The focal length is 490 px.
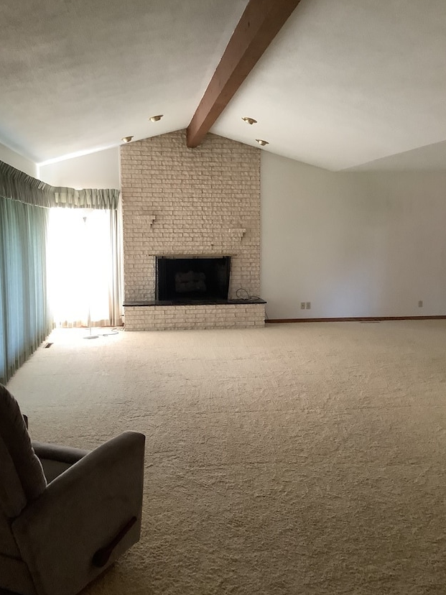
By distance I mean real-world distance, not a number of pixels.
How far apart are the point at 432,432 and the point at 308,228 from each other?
4728 mm

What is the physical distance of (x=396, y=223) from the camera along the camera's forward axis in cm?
786

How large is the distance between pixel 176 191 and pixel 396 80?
4.12 m

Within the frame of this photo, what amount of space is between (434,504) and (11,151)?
5.09 meters

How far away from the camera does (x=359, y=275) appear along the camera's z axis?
7895mm

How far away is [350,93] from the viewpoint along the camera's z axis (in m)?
4.28

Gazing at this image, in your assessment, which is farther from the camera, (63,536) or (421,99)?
(421,99)

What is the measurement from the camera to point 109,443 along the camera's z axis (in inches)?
81.1

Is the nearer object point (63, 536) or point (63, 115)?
point (63, 536)

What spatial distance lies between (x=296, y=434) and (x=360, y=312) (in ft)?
16.1

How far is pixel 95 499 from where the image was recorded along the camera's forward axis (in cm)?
190

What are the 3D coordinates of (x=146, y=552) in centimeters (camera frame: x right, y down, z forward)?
(-35, 115, 221)

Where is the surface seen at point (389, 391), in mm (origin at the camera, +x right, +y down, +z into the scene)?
(1478, 838, 4340)

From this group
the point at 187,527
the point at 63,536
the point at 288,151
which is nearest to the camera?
the point at 63,536

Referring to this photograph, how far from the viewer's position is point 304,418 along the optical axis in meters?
3.73

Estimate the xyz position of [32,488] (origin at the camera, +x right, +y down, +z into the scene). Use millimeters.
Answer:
(-657, 658, 1688)

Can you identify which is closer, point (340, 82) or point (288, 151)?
point (340, 82)

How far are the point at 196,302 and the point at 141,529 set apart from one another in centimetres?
499

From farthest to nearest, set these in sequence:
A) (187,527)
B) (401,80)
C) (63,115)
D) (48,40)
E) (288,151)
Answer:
(288,151)
(63,115)
(401,80)
(48,40)
(187,527)

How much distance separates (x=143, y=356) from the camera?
5.58m

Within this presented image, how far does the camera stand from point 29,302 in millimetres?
5573

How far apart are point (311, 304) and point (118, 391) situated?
428 cm

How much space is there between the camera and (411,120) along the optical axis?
4526mm
